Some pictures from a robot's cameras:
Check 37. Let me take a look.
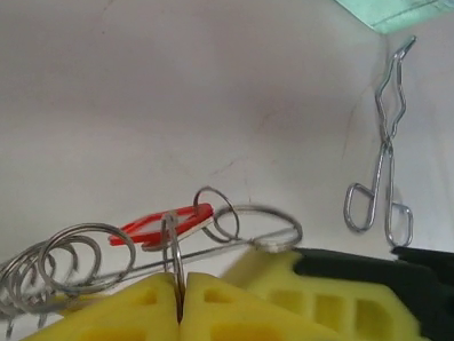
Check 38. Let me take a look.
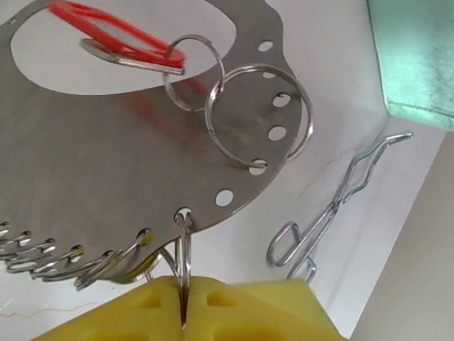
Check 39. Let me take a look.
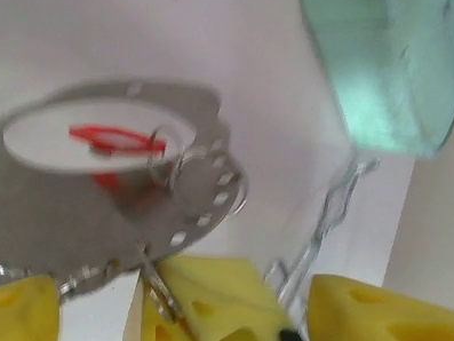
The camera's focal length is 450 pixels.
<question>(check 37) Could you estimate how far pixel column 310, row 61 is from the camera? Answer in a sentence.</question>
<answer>It's 43.7 cm away.</answer>
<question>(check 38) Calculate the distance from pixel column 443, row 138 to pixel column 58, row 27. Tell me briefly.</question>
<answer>Roughly 70.9 cm.</answer>
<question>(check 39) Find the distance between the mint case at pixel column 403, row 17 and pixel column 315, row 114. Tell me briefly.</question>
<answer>Approximately 13.0 cm.</answer>
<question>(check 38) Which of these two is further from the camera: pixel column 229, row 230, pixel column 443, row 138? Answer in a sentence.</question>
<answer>The farther one is pixel column 443, row 138.</answer>
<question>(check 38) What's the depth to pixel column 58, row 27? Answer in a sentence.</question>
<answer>I'd say 22.0 cm.</answer>
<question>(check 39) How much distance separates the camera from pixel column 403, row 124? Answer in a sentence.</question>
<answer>Its depth is about 49.5 cm.</answer>
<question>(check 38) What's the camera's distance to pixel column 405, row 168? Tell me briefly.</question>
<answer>63.6 cm.</answer>
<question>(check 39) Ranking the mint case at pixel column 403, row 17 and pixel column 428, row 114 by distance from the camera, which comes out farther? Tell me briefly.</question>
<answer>Looks like pixel column 428, row 114.</answer>
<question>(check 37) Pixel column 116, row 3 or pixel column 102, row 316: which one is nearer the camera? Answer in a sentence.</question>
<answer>The nearer one is pixel column 102, row 316.</answer>
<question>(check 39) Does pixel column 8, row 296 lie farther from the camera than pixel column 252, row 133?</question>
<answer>Nope.</answer>
